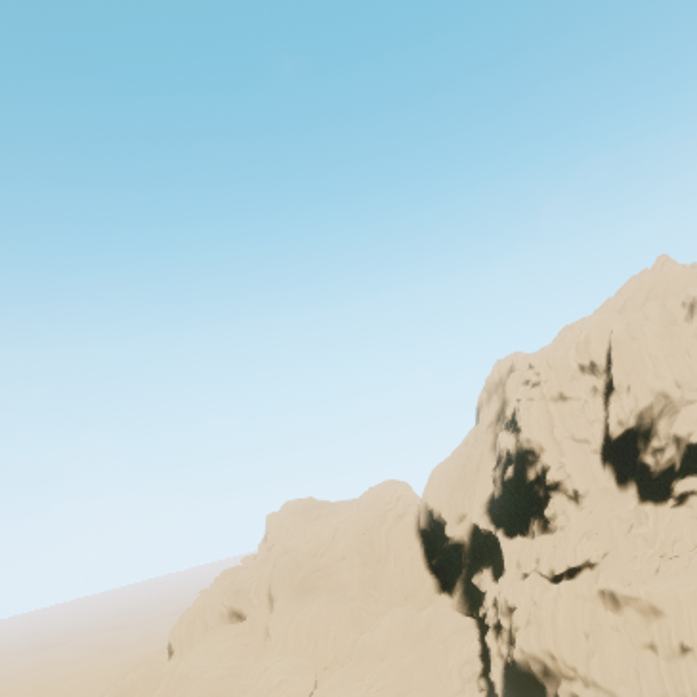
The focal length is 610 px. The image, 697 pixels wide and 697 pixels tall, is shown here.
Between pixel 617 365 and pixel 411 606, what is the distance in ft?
142

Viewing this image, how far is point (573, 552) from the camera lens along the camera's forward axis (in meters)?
56.7

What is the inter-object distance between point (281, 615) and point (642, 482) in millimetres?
45329

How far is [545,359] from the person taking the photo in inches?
2403

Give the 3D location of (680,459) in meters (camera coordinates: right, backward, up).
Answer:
(32.78, -60.58, -10.55)

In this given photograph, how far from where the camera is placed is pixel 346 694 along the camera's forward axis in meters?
66.2

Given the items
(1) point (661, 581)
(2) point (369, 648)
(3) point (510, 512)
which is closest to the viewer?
(1) point (661, 581)

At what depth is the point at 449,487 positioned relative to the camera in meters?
81.8

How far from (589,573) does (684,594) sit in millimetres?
8384

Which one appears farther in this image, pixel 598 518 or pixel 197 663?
pixel 197 663

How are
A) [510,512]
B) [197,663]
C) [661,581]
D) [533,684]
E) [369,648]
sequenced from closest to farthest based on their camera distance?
[661,581] < [533,684] < [510,512] < [369,648] < [197,663]

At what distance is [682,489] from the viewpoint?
61.2 meters

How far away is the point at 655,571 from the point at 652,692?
968 centimetres

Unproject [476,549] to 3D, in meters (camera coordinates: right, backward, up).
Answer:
(15.04, -74.41, -22.54)

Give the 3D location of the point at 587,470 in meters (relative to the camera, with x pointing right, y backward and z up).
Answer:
(22.72, -59.03, -11.18)

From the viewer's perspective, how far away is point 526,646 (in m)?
56.2

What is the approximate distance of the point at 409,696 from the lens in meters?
66.2

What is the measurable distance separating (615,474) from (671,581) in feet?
34.4

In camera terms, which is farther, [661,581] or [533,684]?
[533,684]

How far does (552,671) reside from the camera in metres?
55.3

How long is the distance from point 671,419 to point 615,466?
705 centimetres

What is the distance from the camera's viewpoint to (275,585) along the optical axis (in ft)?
280

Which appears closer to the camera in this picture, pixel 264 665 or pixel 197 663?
pixel 264 665
